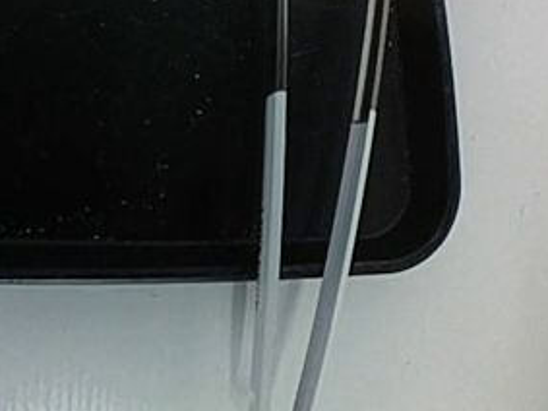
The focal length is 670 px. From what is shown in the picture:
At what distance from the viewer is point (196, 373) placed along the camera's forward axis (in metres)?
0.278

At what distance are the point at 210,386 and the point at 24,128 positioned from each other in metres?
0.135

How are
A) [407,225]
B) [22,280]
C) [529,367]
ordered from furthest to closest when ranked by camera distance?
[529,367], [407,225], [22,280]

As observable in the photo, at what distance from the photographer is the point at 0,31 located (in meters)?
0.259

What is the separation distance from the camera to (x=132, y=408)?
269 millimetres

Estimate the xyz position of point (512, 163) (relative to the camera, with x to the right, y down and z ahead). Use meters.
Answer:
(0.125, -0.020, 0.333)

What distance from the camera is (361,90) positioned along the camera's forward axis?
0.280 meters

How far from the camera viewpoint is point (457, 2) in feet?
1.084

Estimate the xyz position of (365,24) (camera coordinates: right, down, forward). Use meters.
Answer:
(0.045, -0.086, 0.311)

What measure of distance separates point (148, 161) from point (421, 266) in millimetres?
137

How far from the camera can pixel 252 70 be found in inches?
11.48

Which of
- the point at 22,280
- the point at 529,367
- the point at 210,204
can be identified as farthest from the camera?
the point at 529,367

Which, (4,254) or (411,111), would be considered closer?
(4,254)

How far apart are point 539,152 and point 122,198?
218 mm

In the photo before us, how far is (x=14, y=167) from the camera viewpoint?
25.8 cm

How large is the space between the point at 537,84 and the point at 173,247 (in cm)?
21.4

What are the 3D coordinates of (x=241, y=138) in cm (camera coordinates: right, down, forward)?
(-1.4, -2.9, 28.8)

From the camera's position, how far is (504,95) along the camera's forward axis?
0.335 meters

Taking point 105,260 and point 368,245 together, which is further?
point 368,245

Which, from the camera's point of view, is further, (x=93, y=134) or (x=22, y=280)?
(x=93, y=134)

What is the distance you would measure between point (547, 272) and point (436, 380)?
85 millimetres

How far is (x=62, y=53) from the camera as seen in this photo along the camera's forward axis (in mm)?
266

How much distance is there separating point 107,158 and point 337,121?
0.106 m
